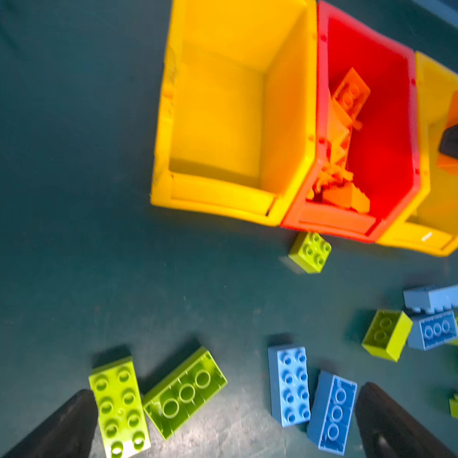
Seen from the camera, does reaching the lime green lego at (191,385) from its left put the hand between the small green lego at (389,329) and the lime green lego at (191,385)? no
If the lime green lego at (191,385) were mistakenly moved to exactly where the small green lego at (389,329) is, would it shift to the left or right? right
